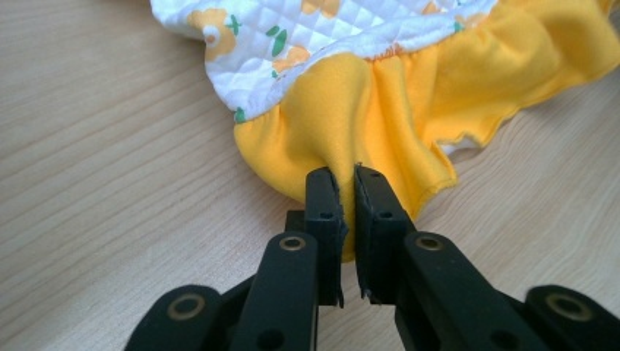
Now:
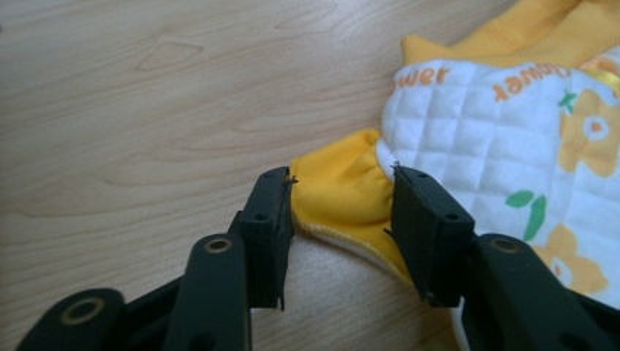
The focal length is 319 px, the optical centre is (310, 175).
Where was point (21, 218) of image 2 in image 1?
out of view
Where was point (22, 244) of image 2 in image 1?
out of view
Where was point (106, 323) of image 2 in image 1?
on the gripper
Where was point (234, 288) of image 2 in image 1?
on the gripper
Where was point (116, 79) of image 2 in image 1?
out of view
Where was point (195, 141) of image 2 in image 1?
out of view
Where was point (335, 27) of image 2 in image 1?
out of view
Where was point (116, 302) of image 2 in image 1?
on the gripper
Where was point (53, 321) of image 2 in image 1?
on the gripper
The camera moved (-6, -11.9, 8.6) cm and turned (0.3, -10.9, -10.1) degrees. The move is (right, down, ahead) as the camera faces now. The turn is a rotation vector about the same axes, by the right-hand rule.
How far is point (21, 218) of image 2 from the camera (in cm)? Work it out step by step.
Same point in image 1: out of view, so can't triangulate
Depth ≈ 11.4 cm
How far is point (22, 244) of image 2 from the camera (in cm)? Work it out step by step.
Same point in image 1: out of view, so can't triangulate
Depth ≈ 11.0 cm
